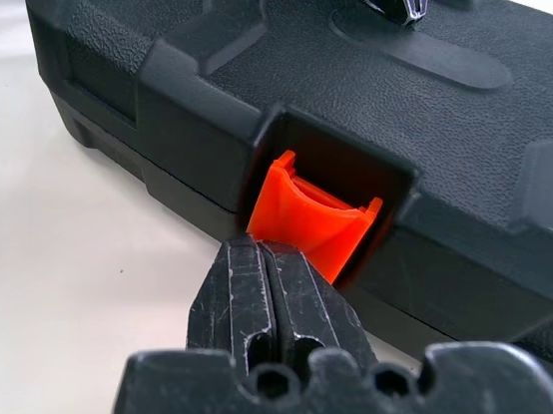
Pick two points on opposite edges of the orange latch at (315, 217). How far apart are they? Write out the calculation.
Physical span ≈ 2.6 cm
Edges: (262, 187), (359, 243)
Span in the image = √((359 − 262)² + (243 − 187)²) = 112 px
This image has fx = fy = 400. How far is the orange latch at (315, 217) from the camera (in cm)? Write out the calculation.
Depth = focal length × physical span / span in the image = 400 × 2.6 / 112 = 9.3 cm
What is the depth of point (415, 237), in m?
0.086
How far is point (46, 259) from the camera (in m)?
0.138
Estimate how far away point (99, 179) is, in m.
0.160
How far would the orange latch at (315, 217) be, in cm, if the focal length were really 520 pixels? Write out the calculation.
Depth = focal length × physical span / span in the image = 520 × 2.6 / 112 = 12.1 cm
